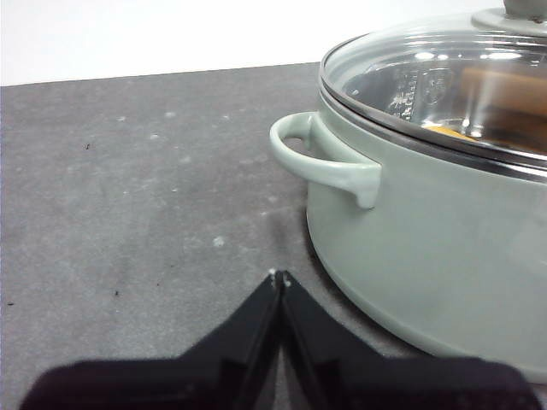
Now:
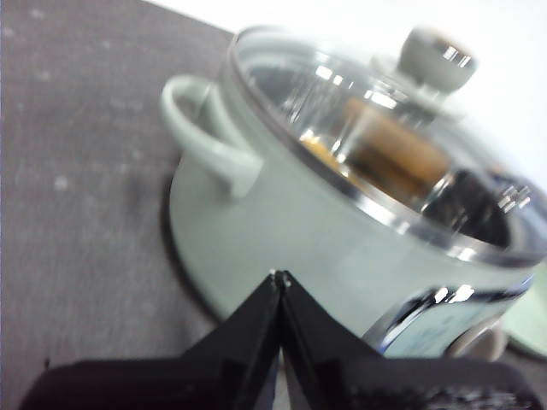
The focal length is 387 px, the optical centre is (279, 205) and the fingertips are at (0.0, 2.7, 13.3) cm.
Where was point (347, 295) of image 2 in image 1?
[535, 279]
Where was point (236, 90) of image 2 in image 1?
[333, 108]
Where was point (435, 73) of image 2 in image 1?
out of view
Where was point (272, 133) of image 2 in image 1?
[381, 136]
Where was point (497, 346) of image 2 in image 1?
out of view
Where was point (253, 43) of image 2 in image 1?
[341, 59]
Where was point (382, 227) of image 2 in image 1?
out of view
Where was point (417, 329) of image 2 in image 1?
out of view
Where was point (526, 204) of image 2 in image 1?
out of view
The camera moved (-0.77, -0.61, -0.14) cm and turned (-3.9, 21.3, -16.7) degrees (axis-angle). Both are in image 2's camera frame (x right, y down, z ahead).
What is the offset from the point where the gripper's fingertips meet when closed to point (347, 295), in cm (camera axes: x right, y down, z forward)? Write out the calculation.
In image 1: (535, 279)
Lens distortion: small, but there's too little parallax to triangulate reliably
Depth ≈ 19.1 cm
Right of the camera = (x - centre x) * depth / focal length = (347 - 279) * 19.1 / 387 = 3.4 cm
Down from the camera = (y - centre y) * depth / focal length = (295 - 205) * 19.1 / 387 = 4.4 cm
Offset = (right, down, depth) - fingertips = (3.4, 4.4, 19.1) - (0.0, 2.7, 13.3) = (3.4, 1.7, 5.8) cm
Would closing now pinch that exact spot? no
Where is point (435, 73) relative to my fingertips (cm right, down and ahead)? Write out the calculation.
In image 1: out of view, so can't triangulate
Depth ≈ 22.6 cm
Right of the camera = (x - centre x) * depth / focal length = (435 - 279) * 22.6 / 387 = 9.1 cm
Down from the camera = (y - centre y) * depth / focal length = (73 - 205) * 22.6 / 387 = -7.7 cm
Offset = (right, down, depth) - fingertips = (9.1, -7.7, 22.6) - (0.0, 2.7, 13.3) = (9.1, -10.4, 9.3) cm
Would closing now pinch that exact spot? no
